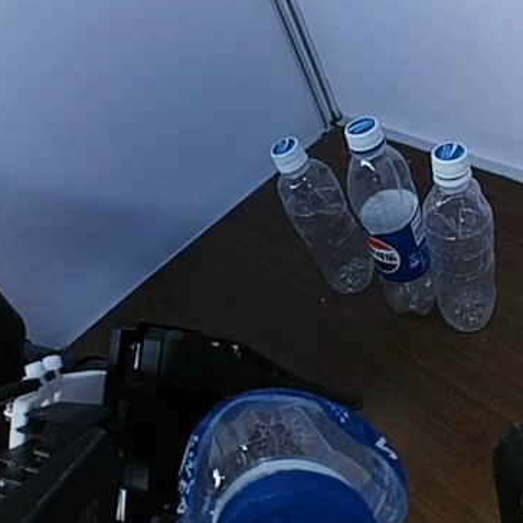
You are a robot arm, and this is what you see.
In top-left-origin pixel coordinates, is the y of the dark blue cap near <291, 509> minus the y of the plain bottle near <458, 213> negative or positive?
Positive.
Passing an item from the spot of the plain bottle near <458, 213> to the spot of the dark blue cap near <291, 509>, which image direction does it move: left or right?
Left.
A lid slides in horizontally and hides the plain bottle near <458, 213> only after hiding the dark blue cap near <291, 509>. From which side of the image does it enter: right or left?
Left.
A caption banner slides in from one edge of the photo. From which edge, bottom or top, must it come to cover the plain bottle near <458, 213> before the dark blue cap near <291, 509>?
Top.
Is it correct to say that the dark blue cap near <291, 509> sits farther from the camera than the plain bottle near <458, 213>?
No.
When painting this scene from back to front, would the plain bottle near <458, 213> be painted after the dark blue cap near <291, 509>?
No.
